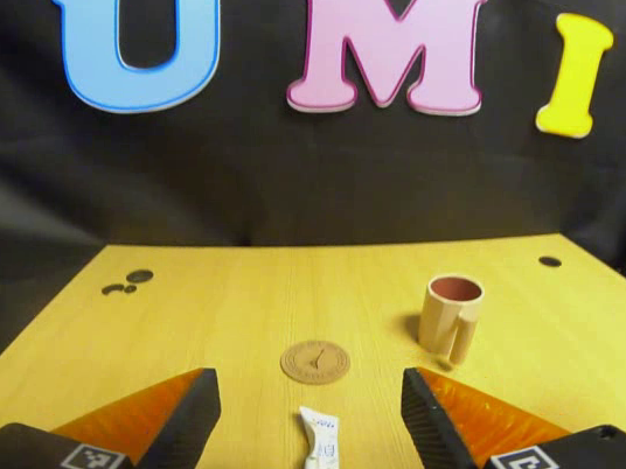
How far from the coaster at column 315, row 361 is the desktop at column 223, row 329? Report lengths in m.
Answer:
That's roughly 0.146 metres.
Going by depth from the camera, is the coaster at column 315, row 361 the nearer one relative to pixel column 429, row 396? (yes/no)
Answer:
no
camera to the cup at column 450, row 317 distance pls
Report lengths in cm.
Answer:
Its depth is about 44.8 centimetres.
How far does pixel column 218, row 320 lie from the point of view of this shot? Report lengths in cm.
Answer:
Looks like 53.5 centimetres.
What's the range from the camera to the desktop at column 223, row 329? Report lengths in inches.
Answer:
20.2 inches.
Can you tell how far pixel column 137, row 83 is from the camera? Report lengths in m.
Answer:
It's roughly 0.522 metres from the lens.
